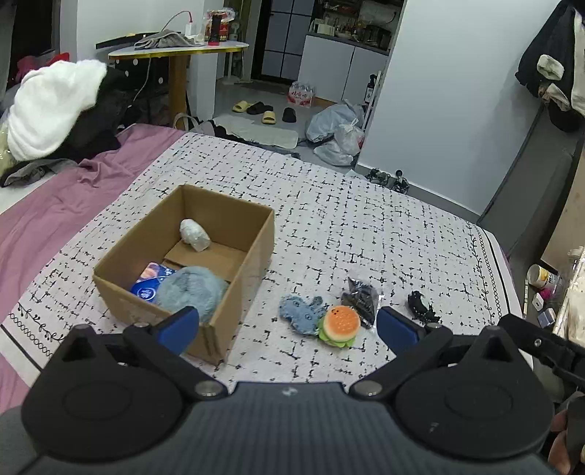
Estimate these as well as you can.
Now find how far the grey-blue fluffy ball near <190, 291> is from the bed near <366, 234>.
Roughly 347 millimeters in a straight line.

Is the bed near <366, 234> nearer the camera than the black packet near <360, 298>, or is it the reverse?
The black packet is in front.

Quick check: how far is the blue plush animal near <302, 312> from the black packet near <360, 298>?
Somewhere around 84 millimeters.

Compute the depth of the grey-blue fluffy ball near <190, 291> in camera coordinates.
Roughly 282 millimeters.

